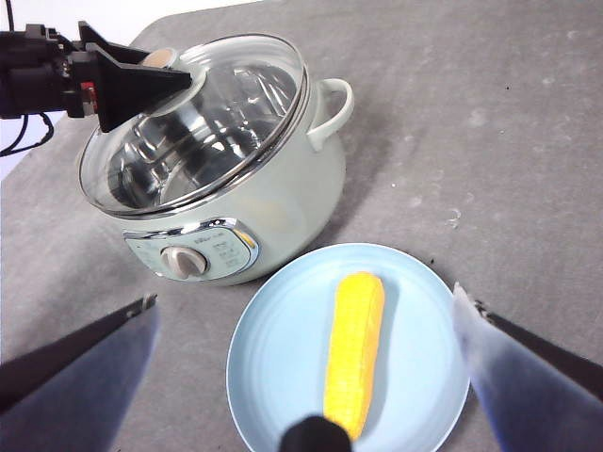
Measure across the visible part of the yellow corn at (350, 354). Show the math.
Physical size ~ 3.6 cm
Opposite edges: (330, 352), (375, 358)
Apparent size = sqrt((375 - 330)**2 + (358 - 352)**2) = 45 px
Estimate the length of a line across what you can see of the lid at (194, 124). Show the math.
Physical size ~ 23.2 cm
Opposite edges: (101, 208), (287, 43)
Apparent size = sqrt((287 - 101)**2 + (208 - 43)**2) = 249 px
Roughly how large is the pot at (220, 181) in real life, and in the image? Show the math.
Physical size ~ 22.2 cm
Opposite edges: (135, 253), (310, 80)
Apparent size = sqrt((310 - 135)**2 + (253 - 80)**2) = 246 px
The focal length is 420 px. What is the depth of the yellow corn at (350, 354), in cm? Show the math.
Distance from the camera = focal length * physical size / apparent size = 420 * 3.6 / 45 = 33.6 cm
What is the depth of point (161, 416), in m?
0.386
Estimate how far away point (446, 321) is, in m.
0.342
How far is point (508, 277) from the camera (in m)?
0.356
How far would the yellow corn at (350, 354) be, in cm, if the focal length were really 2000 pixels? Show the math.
Distance from the camera = focal length * physical size / apparent size = 2000 * 3.6 / 45 = 160.0 cm
